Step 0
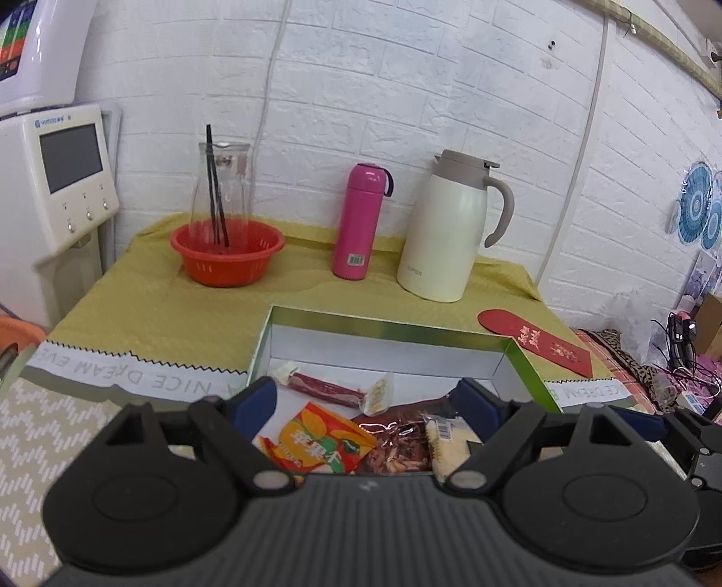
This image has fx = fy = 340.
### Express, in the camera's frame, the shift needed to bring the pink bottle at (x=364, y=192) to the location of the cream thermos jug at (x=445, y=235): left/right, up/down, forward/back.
right: 13.3cm, down: 6.7cm and forward: 1.7cm

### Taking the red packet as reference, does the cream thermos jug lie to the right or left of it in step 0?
left

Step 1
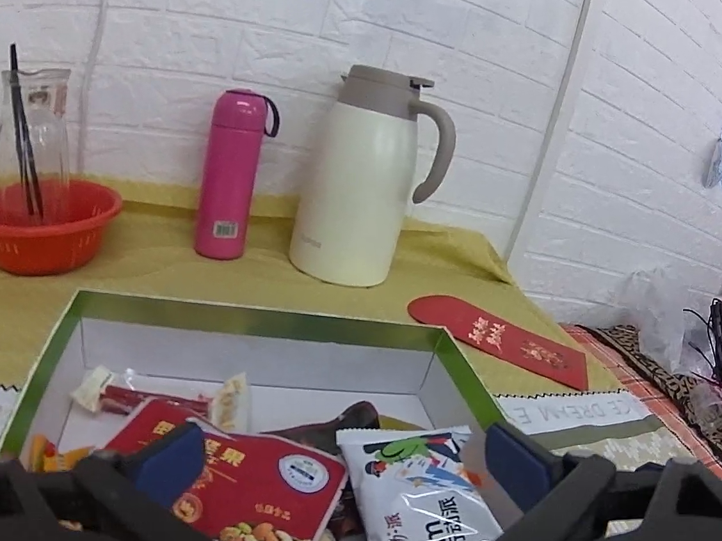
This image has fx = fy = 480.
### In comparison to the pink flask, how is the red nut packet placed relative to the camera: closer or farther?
closer

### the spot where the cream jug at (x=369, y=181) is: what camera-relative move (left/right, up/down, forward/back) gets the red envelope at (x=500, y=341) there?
left: 15.2cm, up: 18.1cm and back: 1.3cm

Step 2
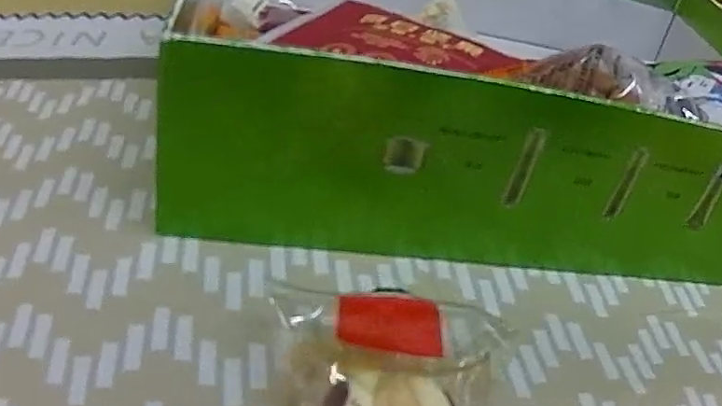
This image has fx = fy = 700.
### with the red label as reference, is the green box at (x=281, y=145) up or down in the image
up

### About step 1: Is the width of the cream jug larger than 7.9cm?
yes

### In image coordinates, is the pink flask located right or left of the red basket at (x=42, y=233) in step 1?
right

